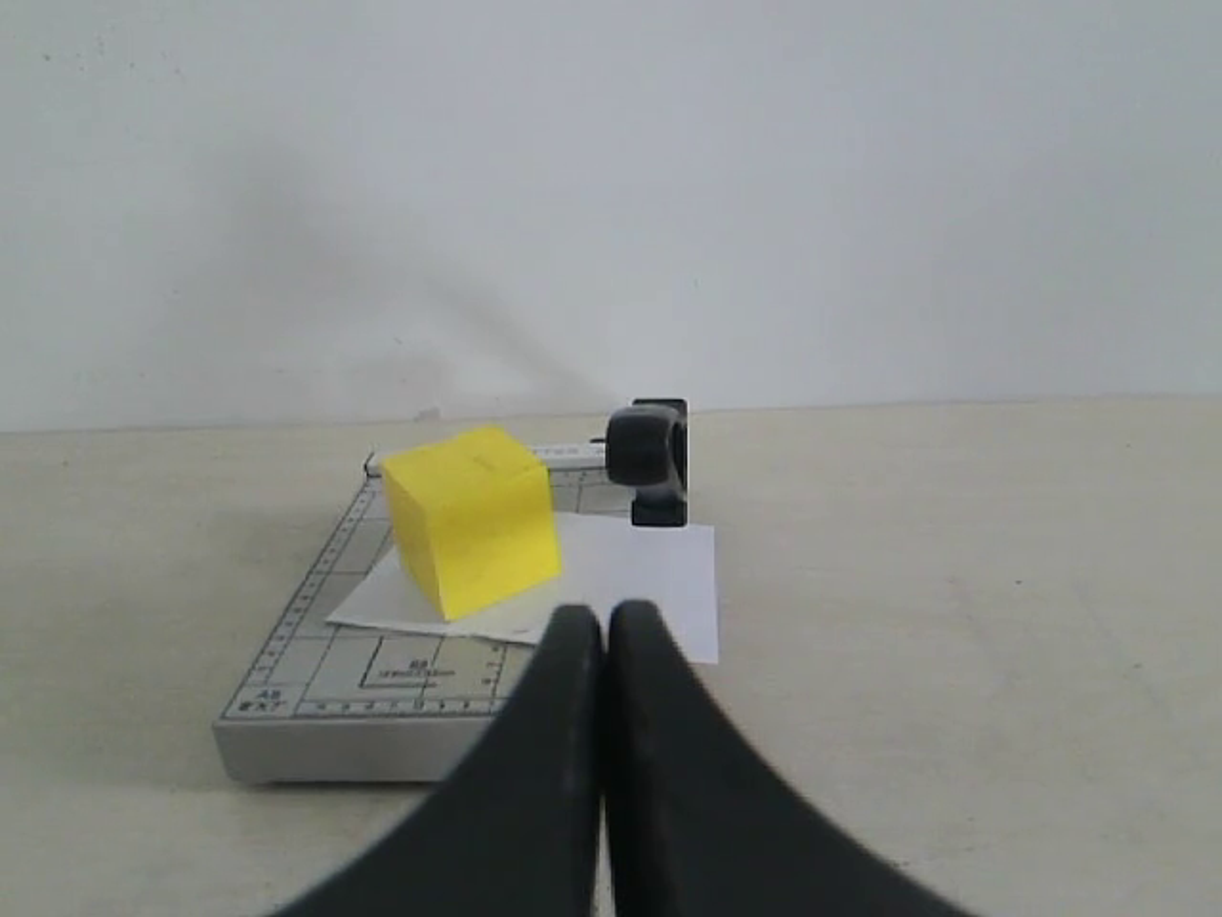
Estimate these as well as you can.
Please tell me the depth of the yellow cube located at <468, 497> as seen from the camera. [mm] 419 millimeters
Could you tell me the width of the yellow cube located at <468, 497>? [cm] 8.0 centimeters
